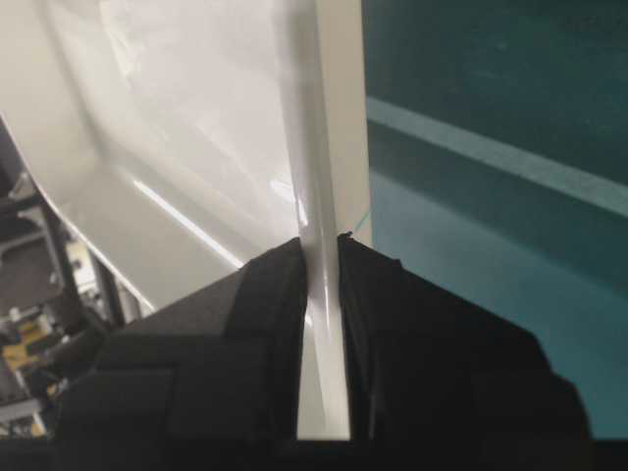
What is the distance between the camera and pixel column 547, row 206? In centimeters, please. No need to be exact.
25cm
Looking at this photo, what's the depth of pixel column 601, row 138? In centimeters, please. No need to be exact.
22cm
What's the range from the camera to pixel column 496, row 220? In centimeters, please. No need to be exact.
28cm
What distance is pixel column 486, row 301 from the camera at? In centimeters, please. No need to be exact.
30cm
